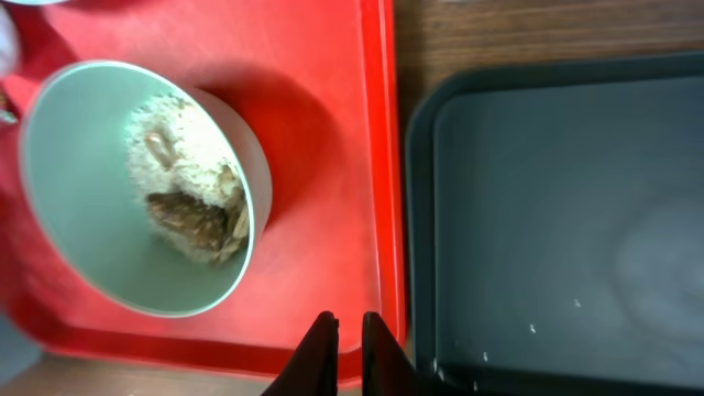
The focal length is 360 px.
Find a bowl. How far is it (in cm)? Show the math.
Location: (89, 210)
Edge pixels: (100, 290), (178, 86)
Size in the image = sqrt((178 - 100)^2 + (290 - 86)^2) = 218 px
Physical size: about 10.9 cm
Depth = focal length * physical size / size in the image = 360 * 10.9 / 218 = 18.0 cm
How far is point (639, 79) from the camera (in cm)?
13.8
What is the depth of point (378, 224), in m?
0.180
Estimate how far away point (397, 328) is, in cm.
18.4
